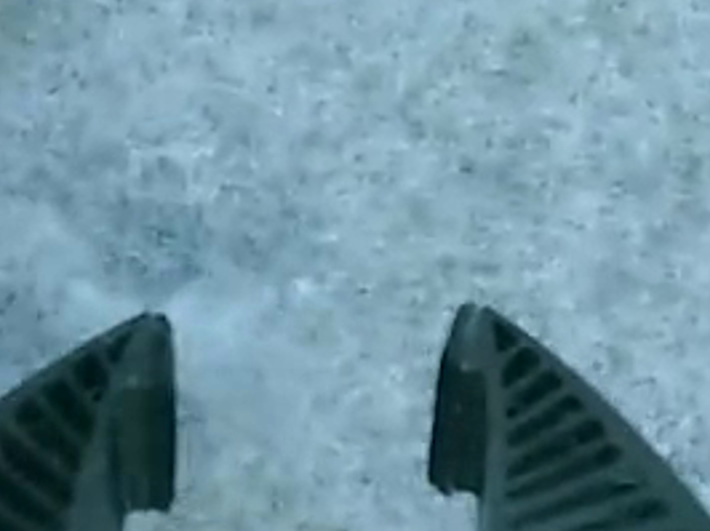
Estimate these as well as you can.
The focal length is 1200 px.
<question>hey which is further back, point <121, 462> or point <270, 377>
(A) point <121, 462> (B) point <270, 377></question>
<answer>B</answer>
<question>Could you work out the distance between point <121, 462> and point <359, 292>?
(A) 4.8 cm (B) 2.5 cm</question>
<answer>A</answer>
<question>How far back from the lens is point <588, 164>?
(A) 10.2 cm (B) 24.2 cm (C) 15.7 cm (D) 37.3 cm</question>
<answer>C</answer>
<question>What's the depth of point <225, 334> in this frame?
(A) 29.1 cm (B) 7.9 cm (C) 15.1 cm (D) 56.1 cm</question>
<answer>C</answer>
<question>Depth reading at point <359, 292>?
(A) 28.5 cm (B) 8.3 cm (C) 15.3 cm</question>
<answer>C</answer>
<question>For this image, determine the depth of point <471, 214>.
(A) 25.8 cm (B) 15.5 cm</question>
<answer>B</answer>
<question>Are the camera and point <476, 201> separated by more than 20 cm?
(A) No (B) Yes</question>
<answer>A</answer>
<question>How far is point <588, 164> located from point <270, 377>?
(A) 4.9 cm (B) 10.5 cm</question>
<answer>A</answer>
